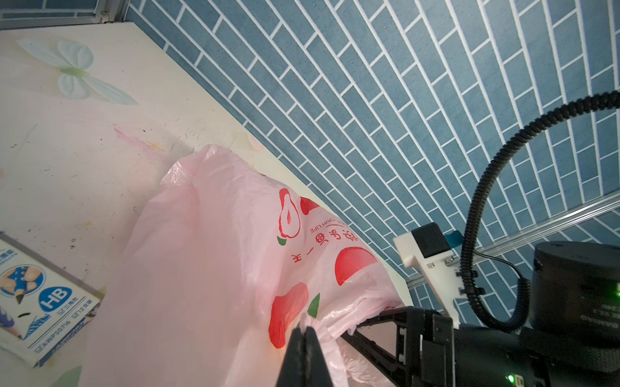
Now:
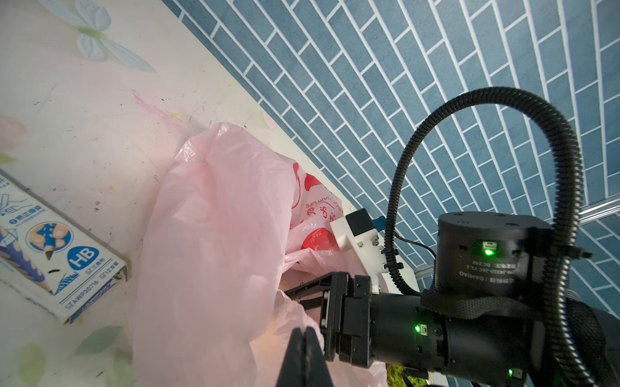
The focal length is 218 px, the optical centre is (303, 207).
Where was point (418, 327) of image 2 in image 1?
moved
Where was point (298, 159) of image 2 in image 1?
[284, 179]
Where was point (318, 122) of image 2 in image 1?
[302, 140]
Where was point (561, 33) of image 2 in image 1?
[521, 55]
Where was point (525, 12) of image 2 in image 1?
[487, 37]
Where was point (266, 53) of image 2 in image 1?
[249, 78]
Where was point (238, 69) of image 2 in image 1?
[222, 94]
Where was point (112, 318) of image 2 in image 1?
[84, 357]
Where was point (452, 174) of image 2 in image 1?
[435, 186]
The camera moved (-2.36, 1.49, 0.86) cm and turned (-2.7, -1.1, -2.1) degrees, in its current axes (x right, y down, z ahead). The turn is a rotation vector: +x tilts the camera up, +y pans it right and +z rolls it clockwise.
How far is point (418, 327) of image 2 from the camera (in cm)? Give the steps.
Same point in image 1: it moved, so can't triangulate
Estimated depth ~ 14.7 cm
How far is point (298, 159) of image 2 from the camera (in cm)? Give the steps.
Same point in image 1: (284, 179)
Lens distortion: small
With the camera's turn undone = (284, 179) rotated by (2.7, 1.1, 2.1) degrees = (289, 168)
Parallax in x = 289 - 298 = -9 px, too small to triangulate
Estimated depth ~ 56.4 cm
